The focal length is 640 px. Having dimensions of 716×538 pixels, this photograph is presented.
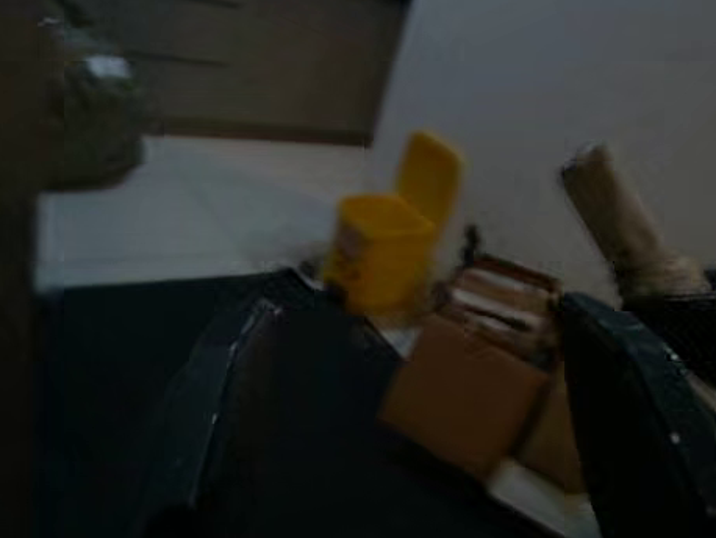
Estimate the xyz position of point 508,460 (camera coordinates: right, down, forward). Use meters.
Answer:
(0.254, 0.321, 1.082)

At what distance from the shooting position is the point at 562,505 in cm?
103.5

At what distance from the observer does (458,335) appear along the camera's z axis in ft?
3.602

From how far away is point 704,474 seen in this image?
0.224ft

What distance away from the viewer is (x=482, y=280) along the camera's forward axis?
1.135m

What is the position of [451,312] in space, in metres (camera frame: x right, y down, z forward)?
(0.163, 0.074, 1.115)

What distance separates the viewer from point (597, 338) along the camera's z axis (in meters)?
0.093

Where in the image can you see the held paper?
(626,230)

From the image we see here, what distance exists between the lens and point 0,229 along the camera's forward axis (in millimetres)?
462

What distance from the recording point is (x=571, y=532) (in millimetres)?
1031

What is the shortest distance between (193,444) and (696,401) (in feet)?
0.195

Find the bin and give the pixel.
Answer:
(388, 238)

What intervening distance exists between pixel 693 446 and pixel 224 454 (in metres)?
0.053

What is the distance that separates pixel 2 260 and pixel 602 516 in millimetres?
490

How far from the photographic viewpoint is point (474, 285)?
1125 millimetres
